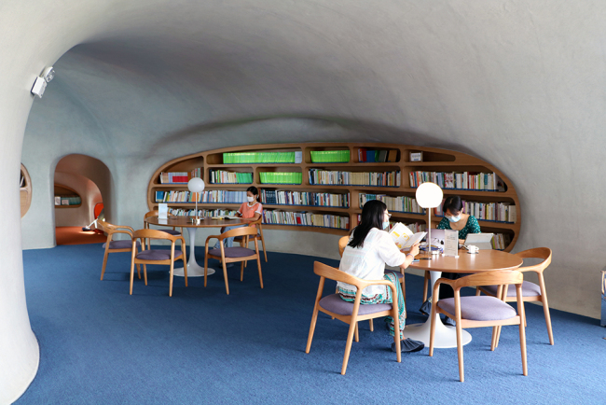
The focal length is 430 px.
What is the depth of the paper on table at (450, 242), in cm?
376.4
